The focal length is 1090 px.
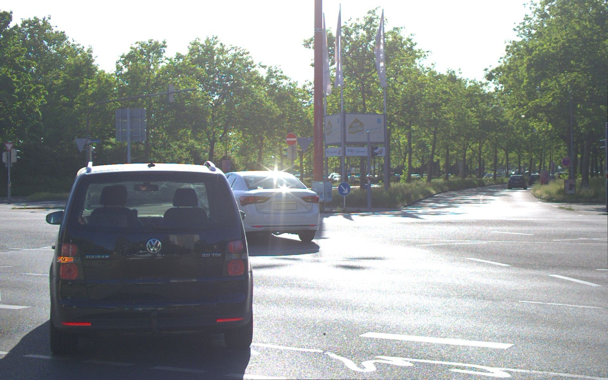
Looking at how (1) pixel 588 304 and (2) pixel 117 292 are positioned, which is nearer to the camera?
(2) pixel 117 292

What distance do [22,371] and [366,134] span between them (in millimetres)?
47616

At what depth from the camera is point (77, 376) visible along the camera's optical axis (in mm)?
8262

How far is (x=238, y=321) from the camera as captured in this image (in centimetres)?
844

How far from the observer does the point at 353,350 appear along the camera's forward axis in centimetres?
954

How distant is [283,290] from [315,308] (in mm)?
1884

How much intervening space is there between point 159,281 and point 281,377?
46.2 inches

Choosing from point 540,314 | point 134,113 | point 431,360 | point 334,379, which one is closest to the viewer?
point 334,379

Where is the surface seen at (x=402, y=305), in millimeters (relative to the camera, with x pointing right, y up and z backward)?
(1132, -1338, -12217)

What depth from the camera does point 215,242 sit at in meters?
8.36

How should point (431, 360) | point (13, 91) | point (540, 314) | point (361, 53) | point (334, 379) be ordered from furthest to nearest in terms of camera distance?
point (13, 91) → point (361, 53) → point (540, 314) → point (431, 360) → point (334, 379)

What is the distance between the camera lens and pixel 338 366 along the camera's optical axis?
8748 millimetres

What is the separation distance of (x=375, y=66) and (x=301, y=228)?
40.0m

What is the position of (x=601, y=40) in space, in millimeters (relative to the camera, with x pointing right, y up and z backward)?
(15377, 7435, -55727)

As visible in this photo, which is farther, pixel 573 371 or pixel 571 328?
pixel 571 328

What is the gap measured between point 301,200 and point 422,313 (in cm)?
941

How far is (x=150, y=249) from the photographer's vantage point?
27.2 feet

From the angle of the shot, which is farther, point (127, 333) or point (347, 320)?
point (347, 320)

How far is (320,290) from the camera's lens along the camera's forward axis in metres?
13.9

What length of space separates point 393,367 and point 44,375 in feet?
8.96

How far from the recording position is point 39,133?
75309 mm

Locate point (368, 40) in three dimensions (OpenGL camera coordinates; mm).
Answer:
(3806, 8316, -62220)

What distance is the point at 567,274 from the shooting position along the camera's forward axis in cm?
1578
